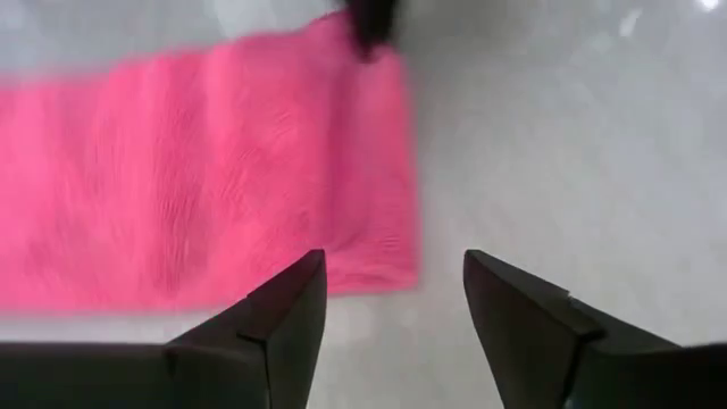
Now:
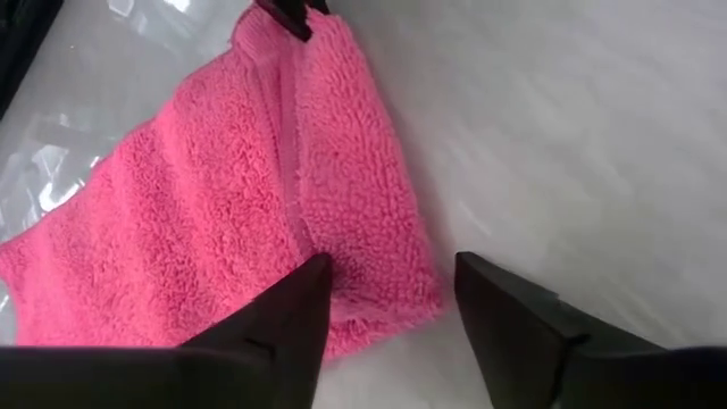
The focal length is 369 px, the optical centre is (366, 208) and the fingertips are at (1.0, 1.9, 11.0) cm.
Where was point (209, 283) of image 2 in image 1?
[210, 208]
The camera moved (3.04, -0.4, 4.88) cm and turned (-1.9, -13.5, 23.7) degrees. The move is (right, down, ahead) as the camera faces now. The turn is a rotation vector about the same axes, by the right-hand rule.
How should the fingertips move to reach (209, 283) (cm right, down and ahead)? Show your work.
Match in image 1: (210, 208)
Lens distortion: small
Corrected for the turn = (210, 208) rotated by (1.9, 13.5, -23.7) degrees = (312, 238)
Parallax in x = 312 − 209 = 103 px
Pixels from centre = 312 − 366 = -54 px
Depth = (focal length × move right − pixels from centre × move ahead) / parallax = (369 × 3.04 − (-54) × 4.88) / 103 = (1121.76 − (-263.52)) / 103 = 1385.28 / 103 = 13.4 cm
Right of the camera = (x − centre x) × depth / focal length = (209 − 366) × 13.4 / 369 = -5.7 cm
Down from the camera = (y − centre y) × depth / focal length = (283 − 208) × 13.4 / 369 = 2.7 cm
From the fingertips = (right, down, depth) − fingertips = (-5.7, 2.7, 13.4) − (1.0, 1.9, 11.0) = (-6.7, 0.8, 2.4) cm
Between the fingers? no
